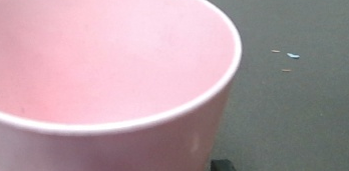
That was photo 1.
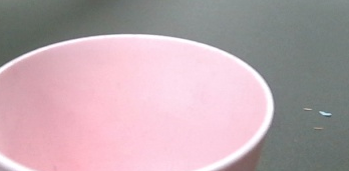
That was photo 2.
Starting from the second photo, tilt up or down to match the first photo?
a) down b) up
a)
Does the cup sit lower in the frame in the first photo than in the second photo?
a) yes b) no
b)
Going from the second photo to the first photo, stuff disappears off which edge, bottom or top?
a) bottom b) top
b)
